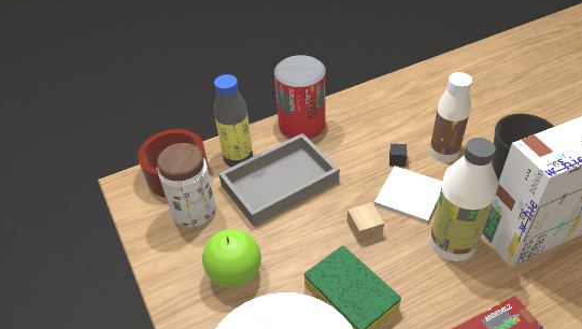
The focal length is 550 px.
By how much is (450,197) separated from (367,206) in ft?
0.430

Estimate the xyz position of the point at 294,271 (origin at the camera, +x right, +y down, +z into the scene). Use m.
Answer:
(0.005, 0.134, 0.680)

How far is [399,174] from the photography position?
0.779 m

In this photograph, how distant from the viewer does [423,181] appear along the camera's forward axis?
768 mm

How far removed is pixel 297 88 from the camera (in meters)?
0.773

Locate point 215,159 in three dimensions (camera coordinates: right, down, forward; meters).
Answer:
(-0.113, -0.007, 0.828)

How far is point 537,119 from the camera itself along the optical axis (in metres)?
0.736

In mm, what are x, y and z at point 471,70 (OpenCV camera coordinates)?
(313, -162, 954)

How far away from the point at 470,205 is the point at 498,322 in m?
0.128

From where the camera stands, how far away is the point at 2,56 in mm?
2182

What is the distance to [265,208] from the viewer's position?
0.723m

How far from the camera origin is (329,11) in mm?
2308

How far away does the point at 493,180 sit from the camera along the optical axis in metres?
0.597

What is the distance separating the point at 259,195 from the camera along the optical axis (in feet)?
2.524

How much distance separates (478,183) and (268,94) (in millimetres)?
1404
